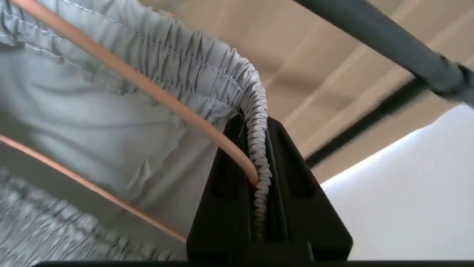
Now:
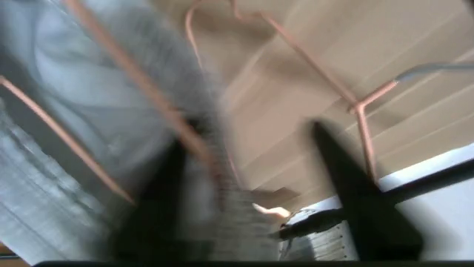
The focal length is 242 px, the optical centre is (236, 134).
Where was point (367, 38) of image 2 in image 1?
[287, 14]
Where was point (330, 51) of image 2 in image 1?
[255, 30]
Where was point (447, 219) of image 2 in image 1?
[421, 200]
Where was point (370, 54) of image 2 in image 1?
[297, 31]
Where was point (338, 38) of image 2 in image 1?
[256, 15]
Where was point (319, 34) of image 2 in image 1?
[236, 12]
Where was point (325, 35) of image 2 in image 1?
[242, 13]
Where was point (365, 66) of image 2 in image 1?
[297, 44]
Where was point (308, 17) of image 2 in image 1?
out of view
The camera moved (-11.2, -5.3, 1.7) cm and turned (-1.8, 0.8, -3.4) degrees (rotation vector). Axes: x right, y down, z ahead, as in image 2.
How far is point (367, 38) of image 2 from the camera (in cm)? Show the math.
Same point in image 1: (287, 14)
Lens distortion: small
Corrected for the turn = (287, 14) rotated by (1.8, -0.8, 3.4) degrees = (292, 8)
Shift in x = 292 - 367 = -75 px
Pixels from centre = 292 - 236 = 56 px
Depth = (focal length · move right - pixels from centre · move ahead) / shift = (242 · (-11.2) - 56 · 1.7) / (-75) = (-2710.4 - 95.2) / (-75) = -2805.6 / (-75) = 37.4 cm
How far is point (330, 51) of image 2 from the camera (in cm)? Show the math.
Same point in image 1: (255, 30)
Lens distortion: small
Corrected for the turn = (255, 30) rotated by (1.8, -0.8, 3.4) degrees = (258, 22)
Shift in x = 258 - 330 = -72 px
Pixels from centre = 258 - 236 = 22 px
Depth = (focal length · move right - pixels from centre · move ahead) / shift = (242 · (-11.2) - 22 · 1.7) / (-72) = (-2710.4 - 37.4) / (-72) = -2747.8 / (-72) = 38.2 cm
